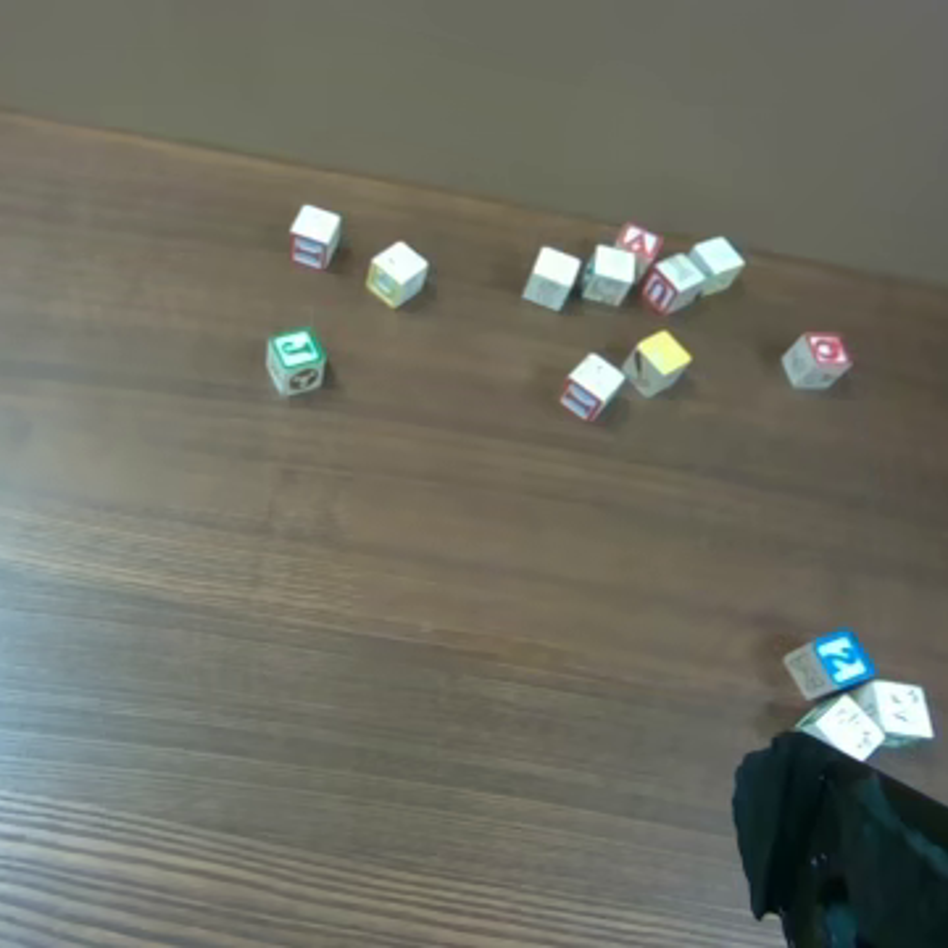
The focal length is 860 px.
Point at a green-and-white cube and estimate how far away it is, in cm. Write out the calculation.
Location: (894, 701)
Endpoints: (885, 681), (899, 745)
Size in pixels = sqrt((899 - 885)^2 + (745 - 681)^2) = 66 px
True size ≈ 3.6 cm
Distance from the camera = focal length * true size / size in pixels = 860 * 3.6 / 66 = 46.9 cm
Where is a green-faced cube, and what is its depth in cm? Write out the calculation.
Location: (296, 359)
Endpoints: (287, 331), (307, 391)
Size in pixels = sqrt((307 - 287)^2 + (391 - 331)^2) = 63 px
True size ≈ 4.2 cm
Distance from the camera = focal length * true size / size in pixels = 860 * 4.2 / 63 = 57.3 cm
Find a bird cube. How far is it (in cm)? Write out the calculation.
Location: (830, 667)
Endpoints: (795, 683), (863, 649)
Size in pixels = sqrt((863 - 795)^2 + (683 - 649)^2) = 76 px
True size ≈ 4.3 cm
Distance from the camera = focal length * true size / size in pixels = 860 * 4.3 / 76 = 48.7 cm
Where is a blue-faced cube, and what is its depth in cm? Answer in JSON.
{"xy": [846, 720], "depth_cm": 48.0}
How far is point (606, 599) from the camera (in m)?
0.533
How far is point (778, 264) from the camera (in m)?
0.705
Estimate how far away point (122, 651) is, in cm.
48.0
